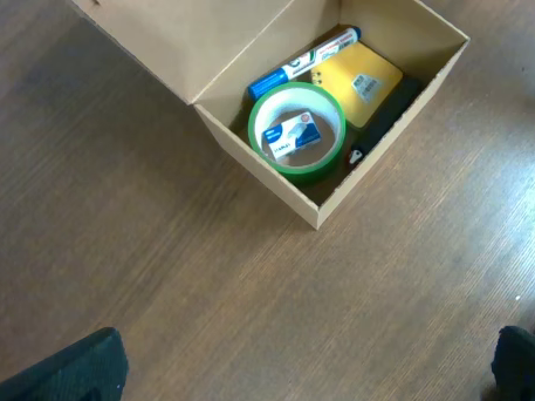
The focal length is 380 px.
Is the pointing axis of your fingers within 2 inches of the green tape roll at (296, 95)?
Answer: yes
remaining end effector advance to the green tape roll at (296, 95)?
Answer: Roughly 12.1 inches.
Please find the distance between the marker at (299, 66) and the gripper's fingertips.
Answer: Estimated at 12.6 inches.
Can you tell me the distance from the gripper's fingers to the yellow spiral notepad at (356, 75)?
Answer: Approximately 13.7 inches.
